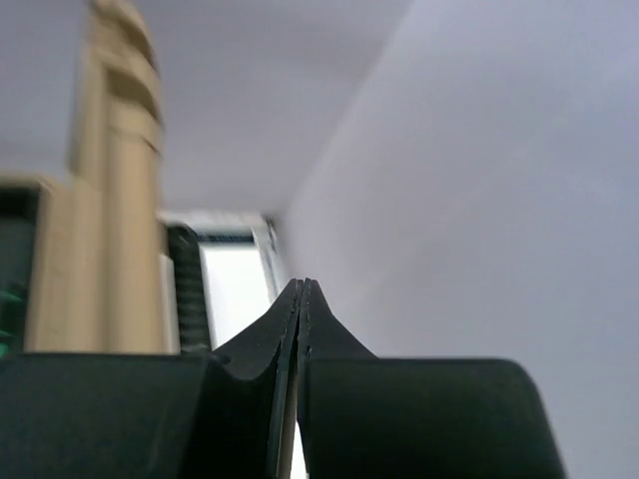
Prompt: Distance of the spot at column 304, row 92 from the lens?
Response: Measured from the camera, the spot at column 304, row 92 is 0.524 meters away.

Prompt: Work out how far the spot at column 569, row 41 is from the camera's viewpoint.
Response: Relative to the camera, the spot at column 569, row 41 sits at a depth of 0.306 meters.

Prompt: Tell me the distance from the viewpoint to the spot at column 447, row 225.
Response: The spot at column 447, row 225 sits 0.412 meters from the camera.

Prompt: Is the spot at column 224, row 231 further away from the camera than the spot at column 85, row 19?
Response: Yep.

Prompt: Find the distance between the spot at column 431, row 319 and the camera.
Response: The camera sees the spot at column 431, row 319 at a depth of 0.429 meters.

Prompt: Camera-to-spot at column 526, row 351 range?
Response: The spot at column 526, row 351 lies at roughly 0.335 meters from the camera.

